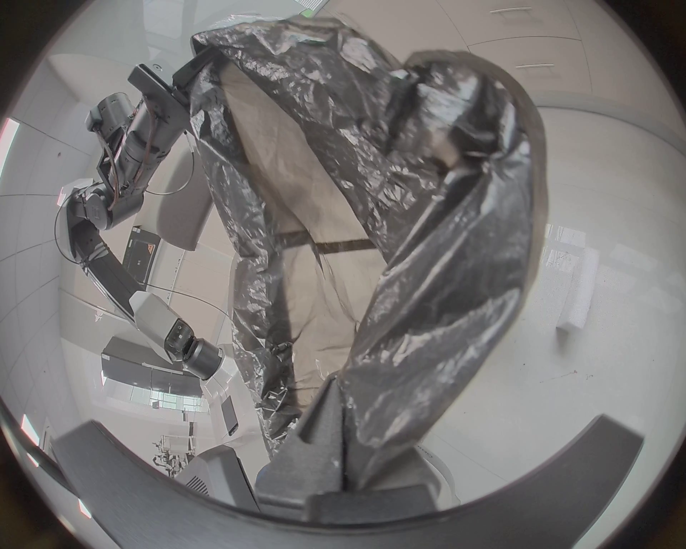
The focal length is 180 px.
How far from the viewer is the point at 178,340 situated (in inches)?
11.63

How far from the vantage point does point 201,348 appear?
0.331 metres

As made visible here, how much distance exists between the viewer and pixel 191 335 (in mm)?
327
